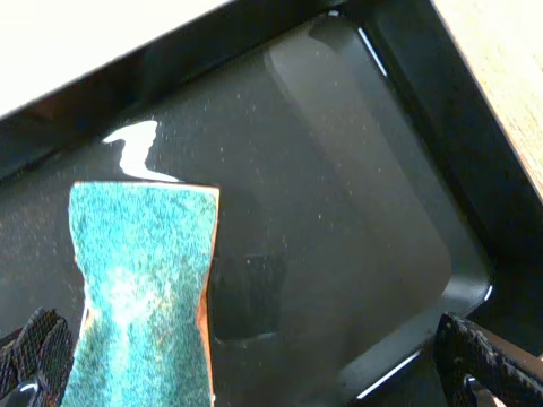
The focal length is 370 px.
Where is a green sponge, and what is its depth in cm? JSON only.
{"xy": [143, 225], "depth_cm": 13.5}
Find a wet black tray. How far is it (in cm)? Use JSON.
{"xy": [303, 103], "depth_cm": 18.0}
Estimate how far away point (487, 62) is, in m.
0.21
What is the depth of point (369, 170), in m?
0.18
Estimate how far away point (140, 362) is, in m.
0.13
